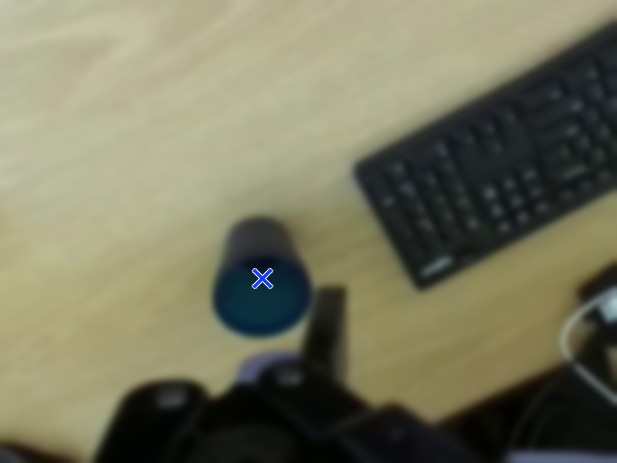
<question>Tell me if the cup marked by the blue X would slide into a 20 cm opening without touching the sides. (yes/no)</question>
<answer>yes</answer>
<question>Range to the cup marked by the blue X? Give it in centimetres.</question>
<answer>51.8 cm</answer>
